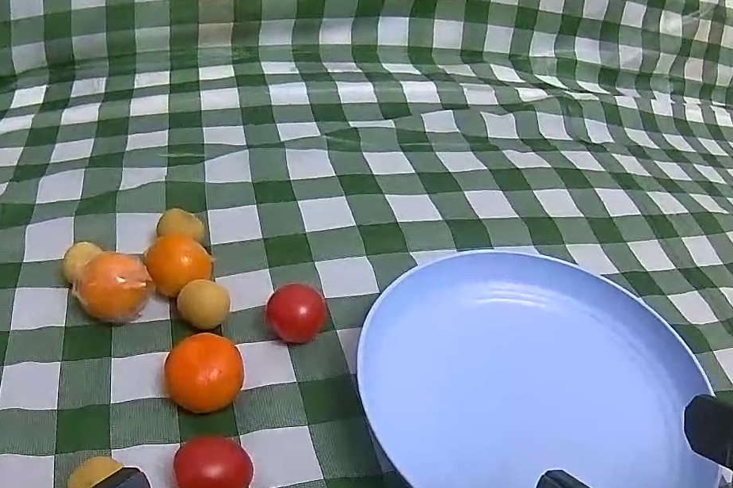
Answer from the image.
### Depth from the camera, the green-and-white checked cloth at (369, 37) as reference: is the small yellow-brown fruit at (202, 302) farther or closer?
closer

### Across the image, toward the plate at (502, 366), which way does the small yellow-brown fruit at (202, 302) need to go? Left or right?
right

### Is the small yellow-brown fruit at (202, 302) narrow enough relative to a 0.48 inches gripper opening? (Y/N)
N

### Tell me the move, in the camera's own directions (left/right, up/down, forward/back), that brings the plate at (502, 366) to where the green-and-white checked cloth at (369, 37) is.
2.4 inches left, then 13.0 inches up, then 9.9 inches forward

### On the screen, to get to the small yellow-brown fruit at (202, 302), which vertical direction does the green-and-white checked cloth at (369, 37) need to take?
down

